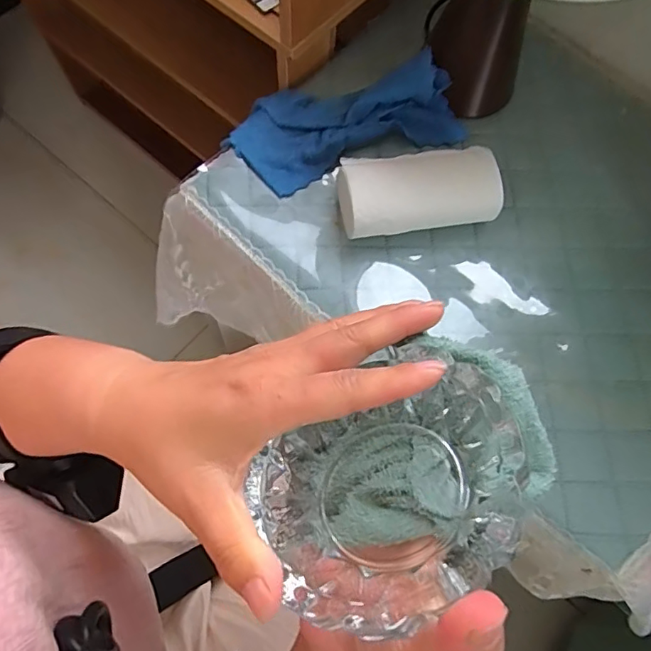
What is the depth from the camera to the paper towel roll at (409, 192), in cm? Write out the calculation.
Edges: (338, 201), (503, 185)
Real size across the view ~ 13.8 cm
Apparent size = sqrt((503 - 338)**2 + (201 - 185)**2) = 166 px
Focal length ~ 530 px
Distance from the camera = focal length * real size / apparent size = 530 * 13.8 / 166 = 44.1 cm
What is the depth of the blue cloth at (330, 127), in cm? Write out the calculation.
Edges: (223, 146), (448, 76)
Real size across the view ~ 20.9 cm
Apparent size = sqrt((448 - 223)**2 + (146 - 76)**2) = 236 px
Distance from the camera = focal length * real size / apparent size = 530 * 20.9 / 236 = 46.9 cm
